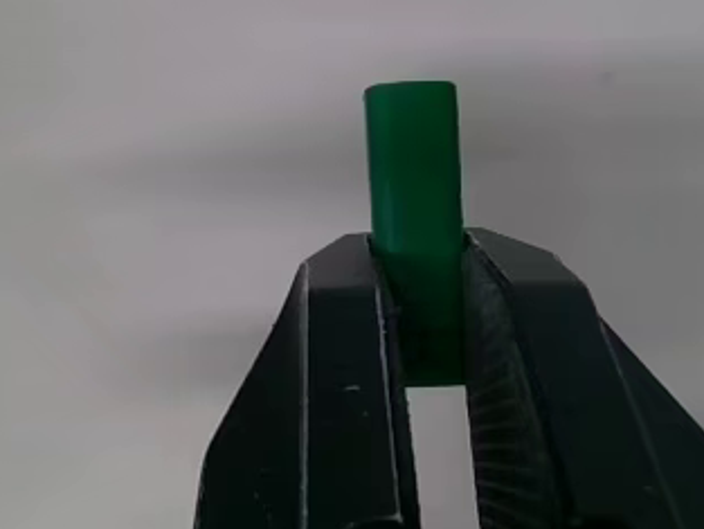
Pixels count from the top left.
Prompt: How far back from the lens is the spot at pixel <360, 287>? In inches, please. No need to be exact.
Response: 3 in

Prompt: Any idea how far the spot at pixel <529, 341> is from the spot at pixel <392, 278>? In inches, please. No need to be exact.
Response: 1 in

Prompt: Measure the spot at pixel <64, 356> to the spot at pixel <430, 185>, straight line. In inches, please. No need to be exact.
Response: 4 in

